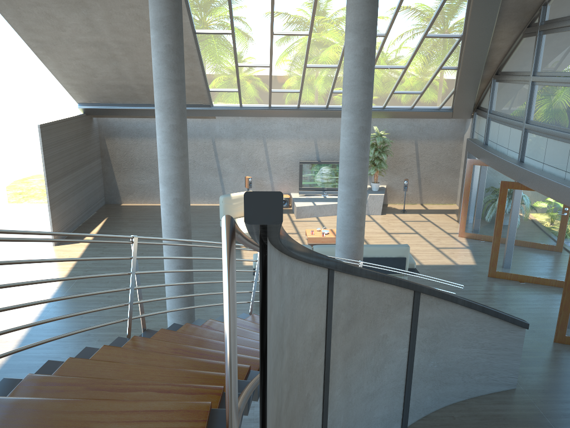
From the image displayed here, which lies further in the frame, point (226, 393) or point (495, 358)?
point (495, 358)

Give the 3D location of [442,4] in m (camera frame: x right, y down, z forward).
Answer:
(2.83, -3.76, 8.86)

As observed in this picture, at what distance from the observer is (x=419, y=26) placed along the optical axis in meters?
9.58

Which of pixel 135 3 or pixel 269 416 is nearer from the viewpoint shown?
pixel 269 416

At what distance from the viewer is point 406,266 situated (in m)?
8.99

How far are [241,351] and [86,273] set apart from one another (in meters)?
7.30

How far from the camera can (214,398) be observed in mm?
2238

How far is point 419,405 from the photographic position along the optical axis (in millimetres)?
5769

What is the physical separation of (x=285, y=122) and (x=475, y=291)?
24.7 feet

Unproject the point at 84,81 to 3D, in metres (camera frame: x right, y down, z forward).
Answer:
(-4.79, -3.15, 11.77)

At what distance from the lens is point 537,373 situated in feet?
22.2

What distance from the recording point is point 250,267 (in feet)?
33.8

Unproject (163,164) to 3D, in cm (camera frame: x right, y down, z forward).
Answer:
(-151, -62, 615)

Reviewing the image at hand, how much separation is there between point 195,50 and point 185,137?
198 inches

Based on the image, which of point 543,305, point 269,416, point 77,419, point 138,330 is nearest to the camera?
point 77,419

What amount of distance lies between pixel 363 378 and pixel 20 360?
16.4 feet

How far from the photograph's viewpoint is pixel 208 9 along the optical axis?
902 centimetres

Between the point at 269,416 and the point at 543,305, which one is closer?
the point at 269,416

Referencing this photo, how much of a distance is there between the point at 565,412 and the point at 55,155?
10881 millimetres

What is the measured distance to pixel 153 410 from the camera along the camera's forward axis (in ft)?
6.43

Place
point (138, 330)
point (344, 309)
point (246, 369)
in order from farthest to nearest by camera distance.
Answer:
point (138, 330), point (344, 309), point (246, 369)

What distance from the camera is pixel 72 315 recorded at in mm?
2949

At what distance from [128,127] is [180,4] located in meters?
9.21
